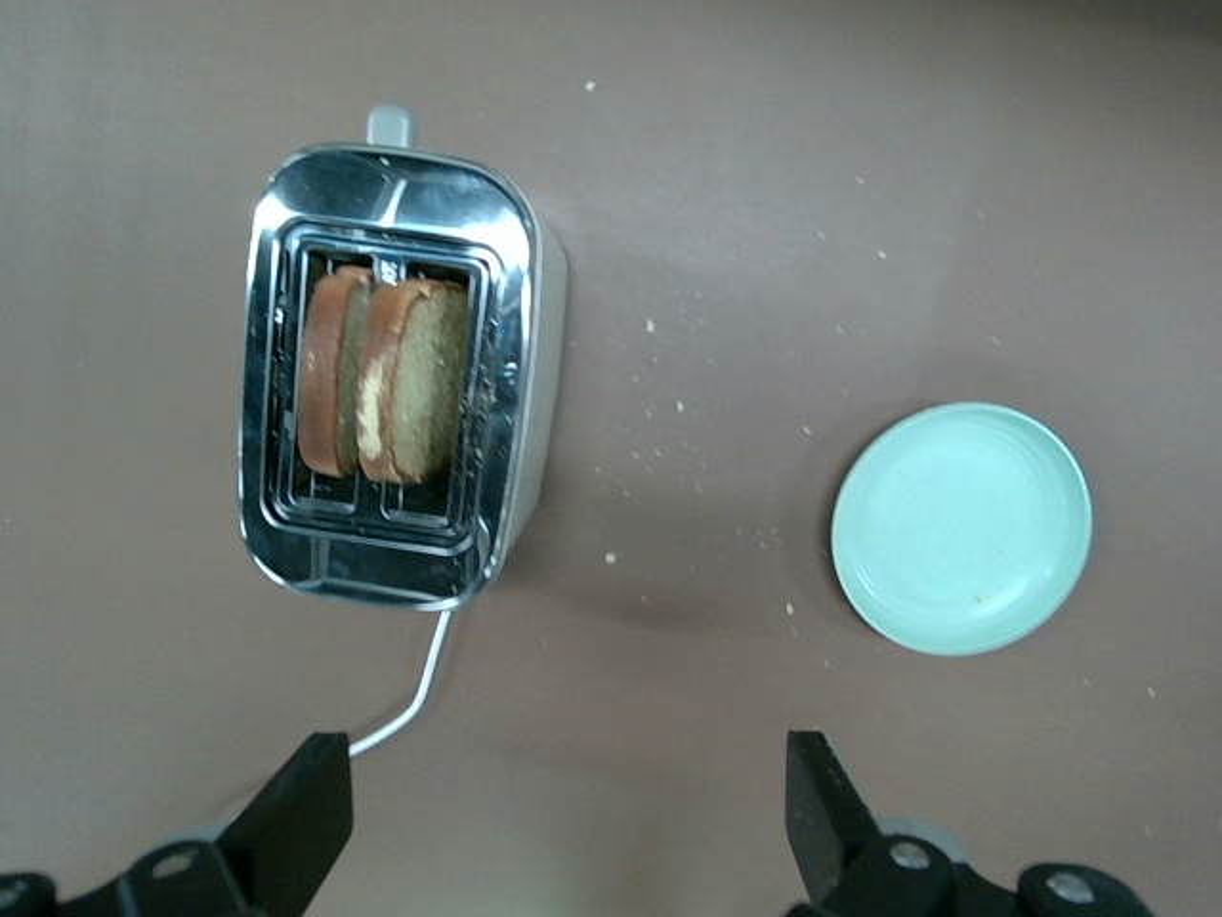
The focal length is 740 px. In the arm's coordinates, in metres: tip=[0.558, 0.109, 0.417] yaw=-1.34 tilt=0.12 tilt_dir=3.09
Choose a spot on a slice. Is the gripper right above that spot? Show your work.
Slice: at (413, 354)
Going straight down, the gripper lands at: (622, 438)
Offset right in the picture ≈ -0.098 m
Offset up in the picture ≈ 0.076 m
Picture right, in the arm's axes = (cos(yaw), sin(yaw)) = (cos(-1.34), sin(-1.34)) = (0.229, -0.973)
Picture up, in the arm's axes = (-sin(yaw), cos(yaw)) = (0.973, 0.229)
Move = offset right × picture right + offset up × picture up = -0.098 × (0.229, -0.973) + 0.076 × (0.973, 0.229) = (0.052, 0.113) m
Target = tip + move = (0.558, 0.109) + (0.052, 0.113) = (0.610, 0.222) m
Distance to move = √(0.052² + 0.113²) = 0.124 m
Lined up (within 0.02 m)? 0.124 ≥ 0.02, so no
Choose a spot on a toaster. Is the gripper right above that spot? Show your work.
Toaster: at (388, 209)
Going straight down, the gripper lands at: (622, 438)
Offset right in the picture ≈ -0.111 m
Offset up in the picture ≈ 0.148 m
Picture right, in the arm's axes = (cos(yaw), sin(yaw)) = (cos(-1.34), sin(-1.34)) = (0.229, -0.973)
Picture up, in the arm's axes = (-sin(yaw), cos(yaw)) = (0.973, 0.229)
Move = offset right × picture right + offset up × picture up = -0.111 × (0.229, -0.973) + 0.148 × (0.973, 0.229) = (0.119, 0.142) m
Target = tip + move = (0.558, 0.109) + (0.119, 0.142) = (0.677, 0.251) m
Distance to move = √(0.119² + 0.142²) = 0.185 m
Lined up (within 0.02 m)? 0.185 ≥ 0.02, so no
